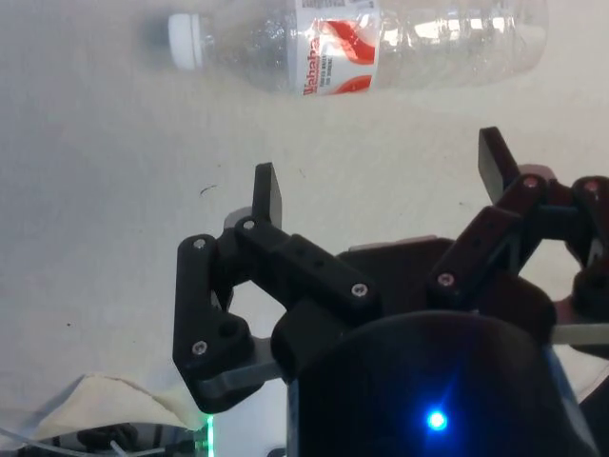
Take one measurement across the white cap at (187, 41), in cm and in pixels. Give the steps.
Physical size ≈ 1.9 cm
Opposite edges: (168, 43), (200, 40)
Size in the image = √((200 - 168)² + (43 - 40)²) = 32 px
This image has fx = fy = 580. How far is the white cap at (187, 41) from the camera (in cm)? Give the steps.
Distance = focal length × physical size / size in the image = 580 × 1.9 / 32 = 34.4 cm
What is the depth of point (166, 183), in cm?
46.2
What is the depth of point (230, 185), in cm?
47.2
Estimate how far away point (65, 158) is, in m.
0.434
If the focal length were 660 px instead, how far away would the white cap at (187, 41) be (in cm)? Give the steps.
Distance = focal length × physical size / size in the image = 660 × 1.9 / 32 = 39.2 cm
